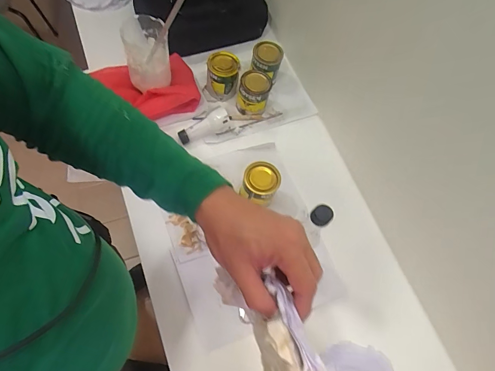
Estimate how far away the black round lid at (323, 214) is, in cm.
46.7
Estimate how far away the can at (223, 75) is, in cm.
76.7
